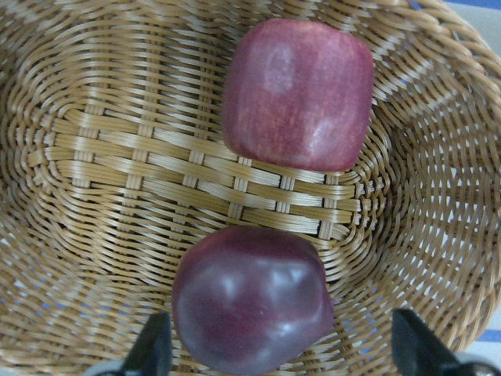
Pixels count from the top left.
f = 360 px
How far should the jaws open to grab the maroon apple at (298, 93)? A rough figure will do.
Roughly 7 cm
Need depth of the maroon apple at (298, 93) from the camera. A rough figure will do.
Roughly 16 cm
